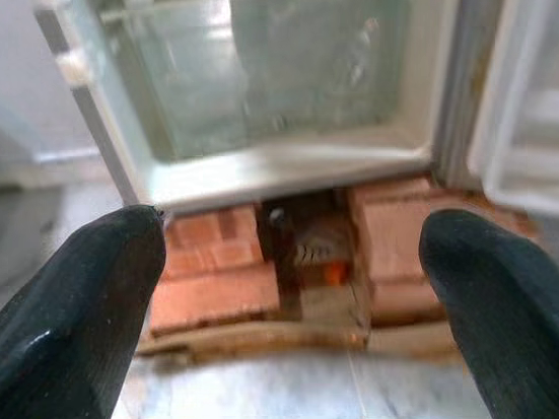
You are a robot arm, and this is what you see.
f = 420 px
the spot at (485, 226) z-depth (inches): 3
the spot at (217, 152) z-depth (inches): 24
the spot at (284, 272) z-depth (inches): 29
